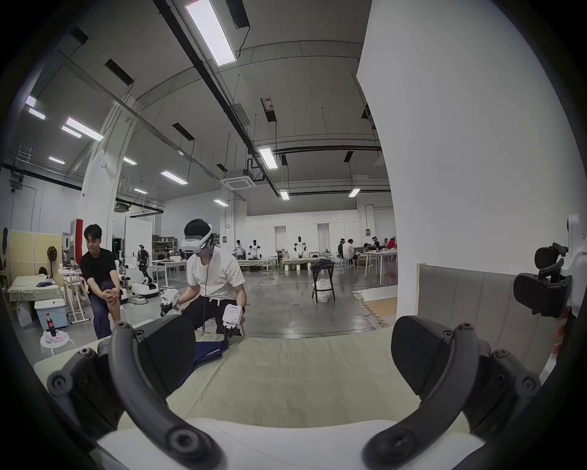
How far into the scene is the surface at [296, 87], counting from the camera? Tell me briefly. Roughly 3.71 meters from the viewpoint.
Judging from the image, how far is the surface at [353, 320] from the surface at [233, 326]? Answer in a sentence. I get 1.72 meters.
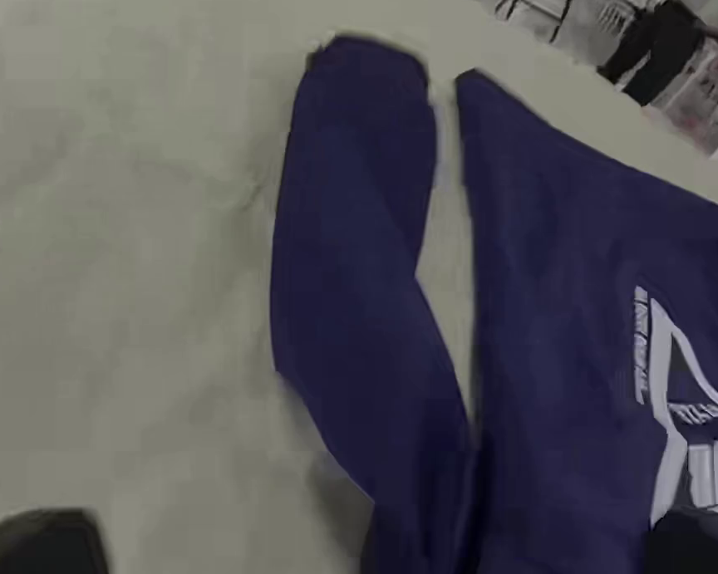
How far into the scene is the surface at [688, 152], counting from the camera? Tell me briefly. Roughly 0.68 meters from the viewpoint.
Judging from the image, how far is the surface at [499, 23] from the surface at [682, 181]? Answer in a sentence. I get 0.36 meters.
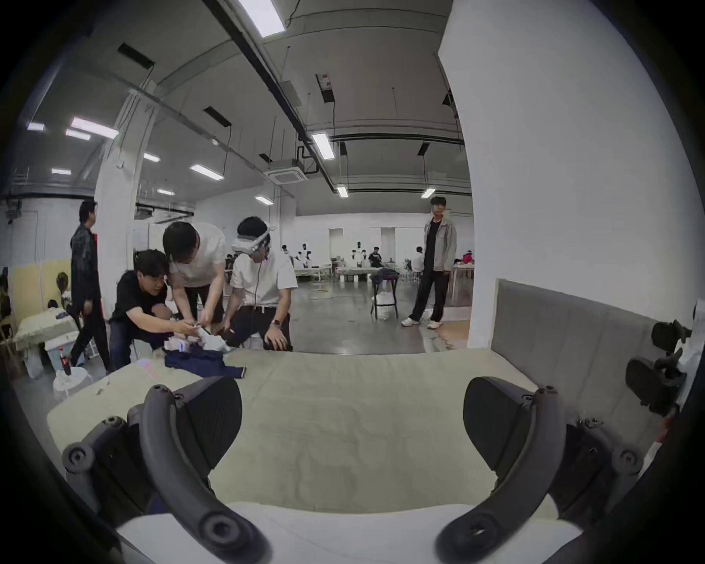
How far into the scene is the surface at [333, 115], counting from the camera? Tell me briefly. Roughly 4.97 meters from the viewpoint.
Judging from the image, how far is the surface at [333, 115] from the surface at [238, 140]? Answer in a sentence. I get 3.50 meters.
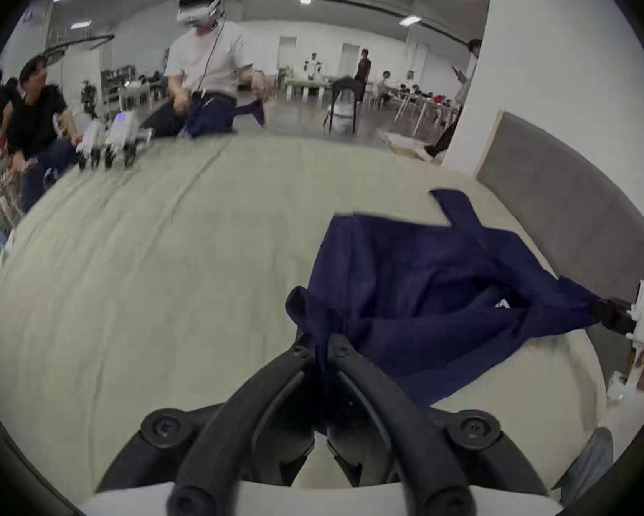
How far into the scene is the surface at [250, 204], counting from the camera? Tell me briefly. Roughly 0.41 meters from the viewpoint.
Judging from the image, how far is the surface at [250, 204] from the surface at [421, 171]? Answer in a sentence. I get 0.62 meters.
